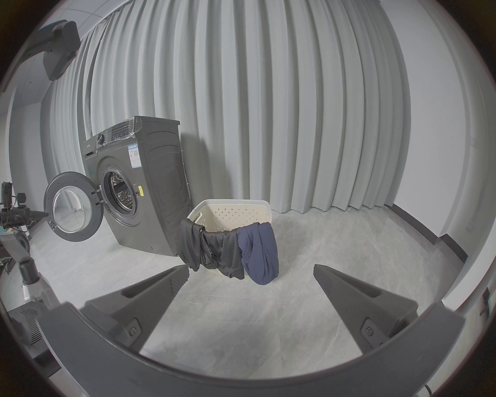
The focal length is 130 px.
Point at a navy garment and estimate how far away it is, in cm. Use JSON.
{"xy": [257, 244], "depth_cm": 48.2}
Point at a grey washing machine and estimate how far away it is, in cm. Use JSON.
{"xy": [135, 182], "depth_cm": 55.8}
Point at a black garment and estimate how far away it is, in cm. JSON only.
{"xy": [214, 250], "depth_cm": 54.7}
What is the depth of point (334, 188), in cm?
112.8
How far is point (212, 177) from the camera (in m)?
1.087
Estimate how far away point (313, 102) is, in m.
0.817
